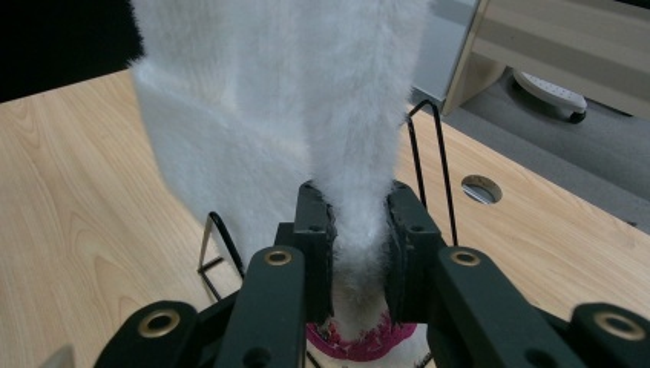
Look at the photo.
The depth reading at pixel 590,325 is 5.3 cm.
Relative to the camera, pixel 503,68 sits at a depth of 177.3 cm.
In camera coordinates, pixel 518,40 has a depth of 119.7 cm.
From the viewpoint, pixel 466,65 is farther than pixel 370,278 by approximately 130.5 cm.
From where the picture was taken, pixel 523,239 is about 36.0 cm away.
